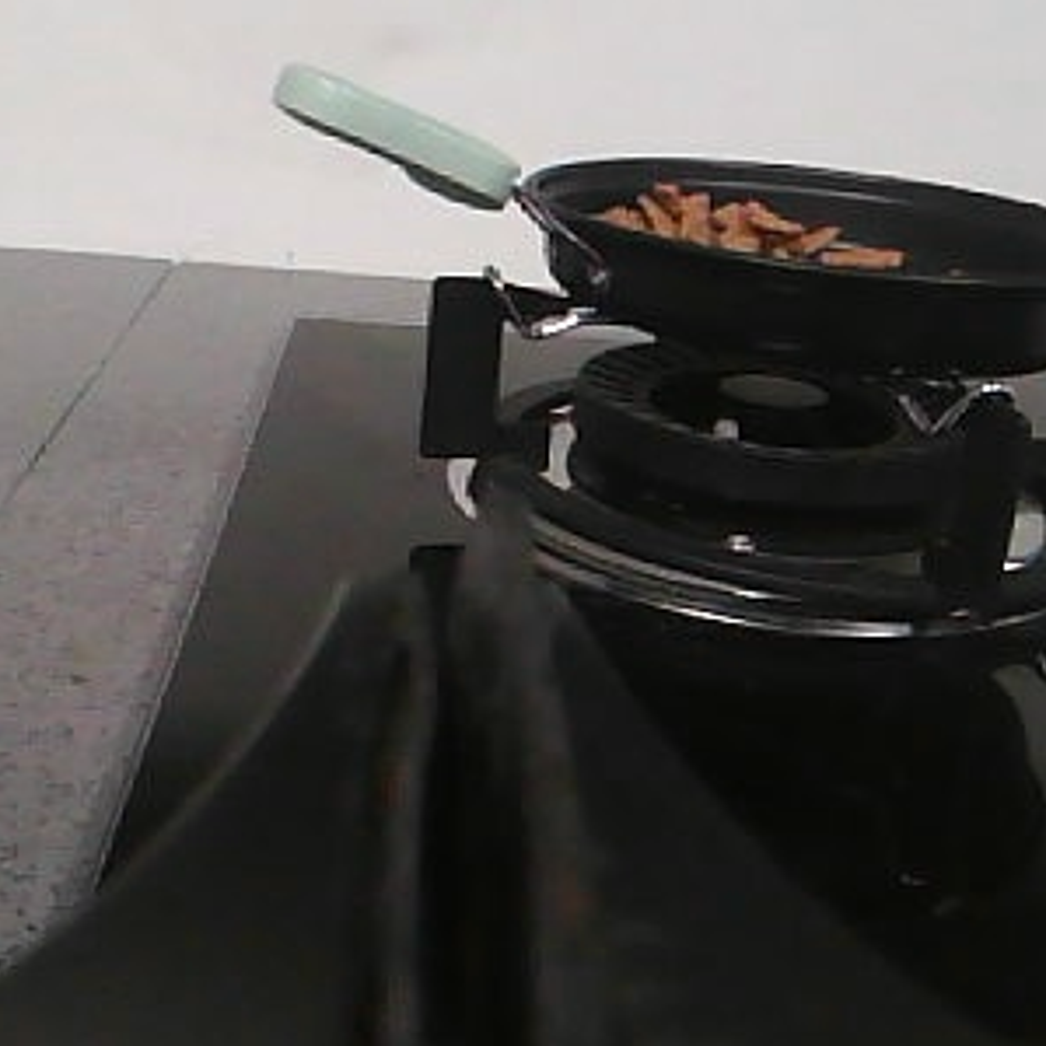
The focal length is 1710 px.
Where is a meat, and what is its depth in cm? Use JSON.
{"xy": [753, 225], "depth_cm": 50.2}
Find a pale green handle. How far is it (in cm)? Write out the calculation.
Pixel: (400, 131)
Edges: (282, 78), (516, 195)
Span in pixels = √((516 − 282)² + (195 − 78)²) = 262 px
Real span ≈ 6.4 cm
Depth = focal length × real span ÷ span in pixels = 1710 × 6.4 ÷ 262 = 41.8 cm
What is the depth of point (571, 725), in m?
0.098
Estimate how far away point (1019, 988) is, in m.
0.283
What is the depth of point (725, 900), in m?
0.079
